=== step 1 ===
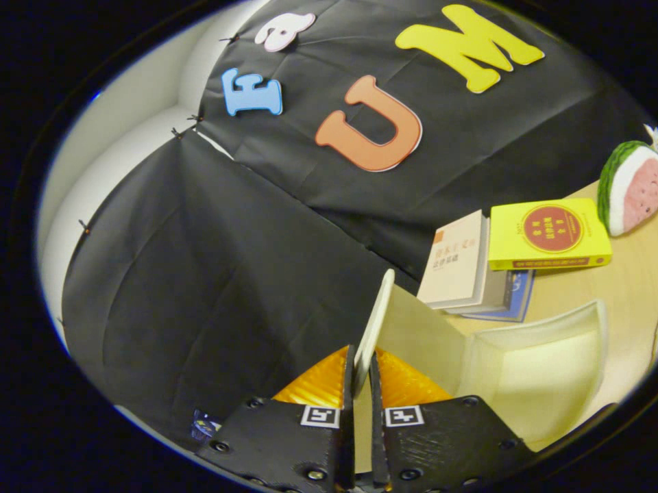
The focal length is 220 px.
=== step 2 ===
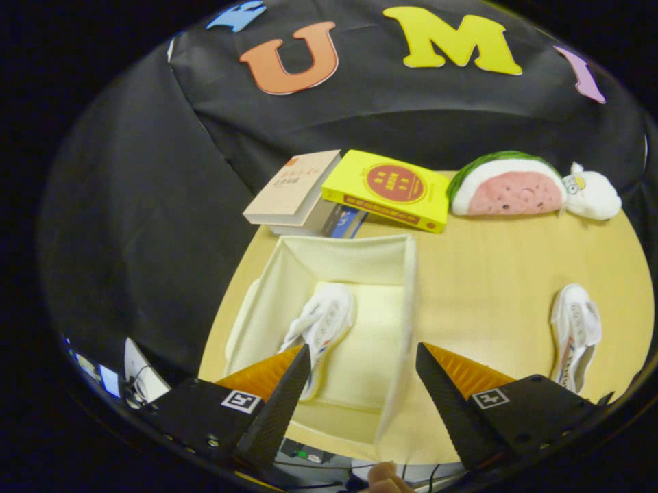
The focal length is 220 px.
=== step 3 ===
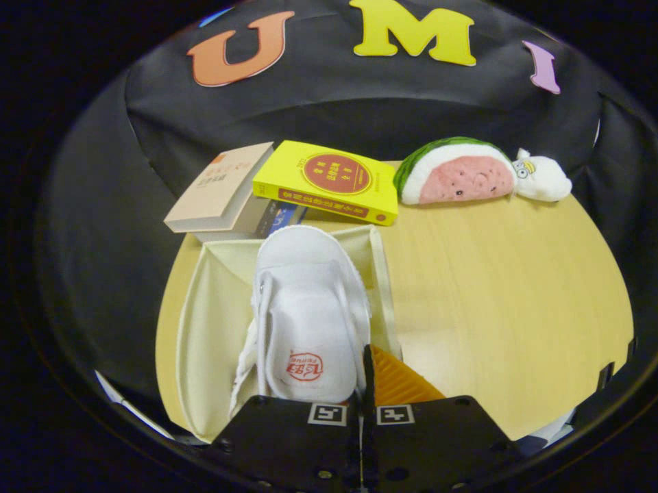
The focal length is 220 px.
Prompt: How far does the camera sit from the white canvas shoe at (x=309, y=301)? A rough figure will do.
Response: 14 centimeters

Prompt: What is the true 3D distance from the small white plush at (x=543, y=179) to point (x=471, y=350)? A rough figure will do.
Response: 49 centimeters

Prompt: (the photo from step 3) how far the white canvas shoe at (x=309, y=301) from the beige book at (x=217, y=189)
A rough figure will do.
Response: 35 centimeters

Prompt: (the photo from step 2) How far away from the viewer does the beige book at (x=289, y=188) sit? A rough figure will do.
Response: 50 centimeters

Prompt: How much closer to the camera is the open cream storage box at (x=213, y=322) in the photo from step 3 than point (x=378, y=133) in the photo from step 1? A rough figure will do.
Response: 39 centimeters

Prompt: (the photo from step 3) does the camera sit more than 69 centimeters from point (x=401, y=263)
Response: No

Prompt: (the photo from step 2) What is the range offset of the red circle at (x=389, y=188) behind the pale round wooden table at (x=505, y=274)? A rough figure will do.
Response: 13 centimeters

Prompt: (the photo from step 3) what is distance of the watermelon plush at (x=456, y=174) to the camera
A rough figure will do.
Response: 34 centimeters

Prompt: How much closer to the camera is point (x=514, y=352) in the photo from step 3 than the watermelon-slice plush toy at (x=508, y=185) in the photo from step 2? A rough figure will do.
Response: 11 centimeters

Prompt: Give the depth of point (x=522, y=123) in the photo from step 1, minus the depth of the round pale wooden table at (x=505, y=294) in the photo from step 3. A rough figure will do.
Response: 5 centimeters

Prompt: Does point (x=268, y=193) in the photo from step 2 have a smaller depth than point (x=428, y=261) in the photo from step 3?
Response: No

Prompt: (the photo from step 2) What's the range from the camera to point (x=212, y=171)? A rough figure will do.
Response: 77 centimeters

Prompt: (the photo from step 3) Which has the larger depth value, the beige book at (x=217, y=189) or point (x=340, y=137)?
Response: Point (x=340, y=137)

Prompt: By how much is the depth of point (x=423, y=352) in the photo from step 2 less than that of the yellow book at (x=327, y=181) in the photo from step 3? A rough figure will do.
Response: 26 centimeters

